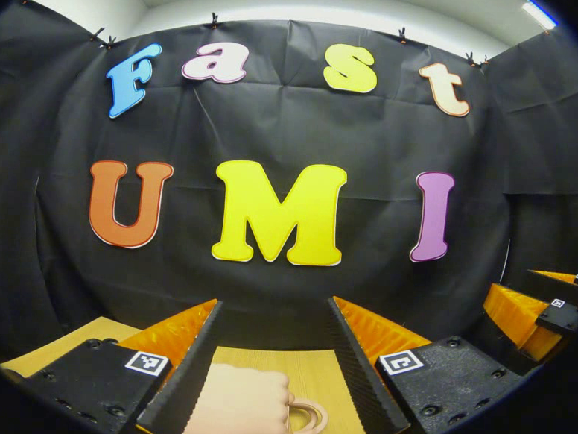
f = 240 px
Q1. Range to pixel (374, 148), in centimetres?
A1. 60.6 cm

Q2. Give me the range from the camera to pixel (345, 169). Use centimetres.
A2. 59.5 cm

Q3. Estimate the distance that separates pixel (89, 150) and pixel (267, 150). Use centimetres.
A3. 60.9 cm

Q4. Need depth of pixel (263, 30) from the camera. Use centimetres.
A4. 57.6 cm

